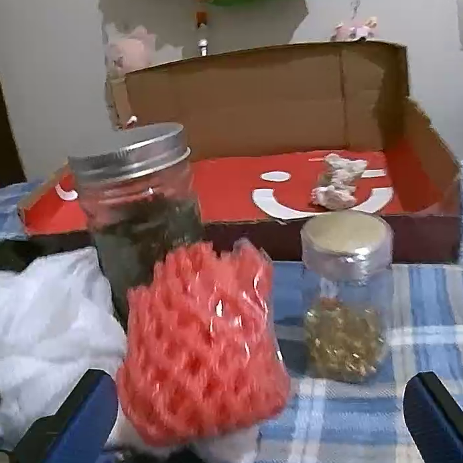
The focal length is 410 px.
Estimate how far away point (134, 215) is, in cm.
17.2
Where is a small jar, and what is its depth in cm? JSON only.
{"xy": [346, 300], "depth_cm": 17.6}
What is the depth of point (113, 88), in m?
0.473
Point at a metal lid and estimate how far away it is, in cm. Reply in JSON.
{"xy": [134, 155], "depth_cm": 16.0}
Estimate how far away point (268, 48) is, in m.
0.446
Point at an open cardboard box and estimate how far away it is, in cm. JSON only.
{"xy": [423, 173], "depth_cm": 35.0}
